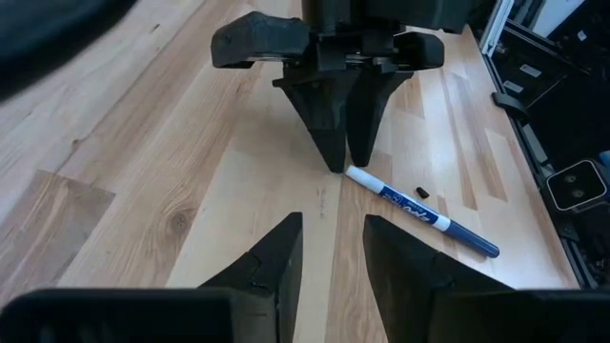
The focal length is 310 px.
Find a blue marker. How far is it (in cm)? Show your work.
Location: (450, 228)
Edges: (348, 170), (498, 254)
Size in the image = √((498 − 348)² + (254 − 170)²) = 172 px
Physical size ≈ 13.7 cm
Depth = focal length × physical size / size in the image = 310 × 13.7 / 172 = 24.7 cm
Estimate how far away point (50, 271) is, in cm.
13.9
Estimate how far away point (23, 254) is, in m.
0.139
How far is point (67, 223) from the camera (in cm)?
15.2
